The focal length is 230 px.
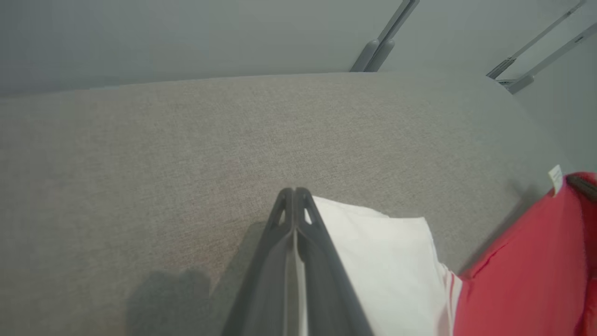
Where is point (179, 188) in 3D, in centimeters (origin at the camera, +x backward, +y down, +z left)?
(-14.9, 0.6, 7.8)

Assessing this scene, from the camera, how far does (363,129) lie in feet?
0.821

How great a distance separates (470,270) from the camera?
19.7cm

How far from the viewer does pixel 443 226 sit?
0.223 metres

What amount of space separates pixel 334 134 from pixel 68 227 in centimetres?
20.7

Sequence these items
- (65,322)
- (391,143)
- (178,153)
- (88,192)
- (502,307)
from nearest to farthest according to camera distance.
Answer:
(65,322) < (88,192) < (178,153) < (502,307) < (391,143)

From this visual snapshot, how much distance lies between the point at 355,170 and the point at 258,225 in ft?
0.352

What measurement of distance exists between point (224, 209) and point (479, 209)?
278 millimetres

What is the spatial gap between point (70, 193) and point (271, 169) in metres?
0.124

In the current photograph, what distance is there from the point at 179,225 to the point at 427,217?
213 millimetres

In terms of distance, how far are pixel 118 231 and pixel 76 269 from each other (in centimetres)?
2.5

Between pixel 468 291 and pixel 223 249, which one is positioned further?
pixel 468 291

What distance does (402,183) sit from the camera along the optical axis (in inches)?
9.03

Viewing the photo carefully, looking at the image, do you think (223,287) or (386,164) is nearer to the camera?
(223,287)

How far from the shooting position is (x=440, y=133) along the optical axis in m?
0.301

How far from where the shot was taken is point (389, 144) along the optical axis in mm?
252

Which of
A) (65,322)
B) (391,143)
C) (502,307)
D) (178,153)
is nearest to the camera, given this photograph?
(65,322)

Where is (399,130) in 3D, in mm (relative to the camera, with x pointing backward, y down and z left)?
(-276, -59, -121)

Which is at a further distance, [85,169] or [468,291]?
[468,291]

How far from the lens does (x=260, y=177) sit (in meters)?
0.173

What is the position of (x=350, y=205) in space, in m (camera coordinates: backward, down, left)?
(-0.190, 0.021, -0.043)

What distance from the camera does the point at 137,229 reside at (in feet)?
0.424

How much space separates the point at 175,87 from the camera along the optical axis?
0.638 ft
